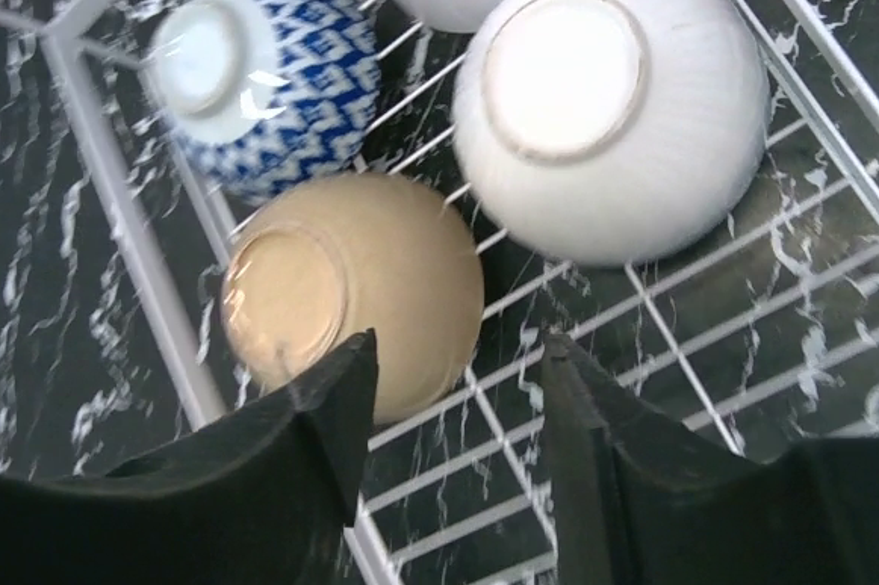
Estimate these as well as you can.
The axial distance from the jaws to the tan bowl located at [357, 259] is 7.8 centimeters.
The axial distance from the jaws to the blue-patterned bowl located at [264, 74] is 15.9 centimeters.
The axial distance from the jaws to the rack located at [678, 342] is 8.2 centimeters.
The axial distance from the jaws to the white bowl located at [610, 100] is 8.2 centimeters.
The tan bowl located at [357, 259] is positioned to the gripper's left.
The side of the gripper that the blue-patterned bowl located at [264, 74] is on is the left.
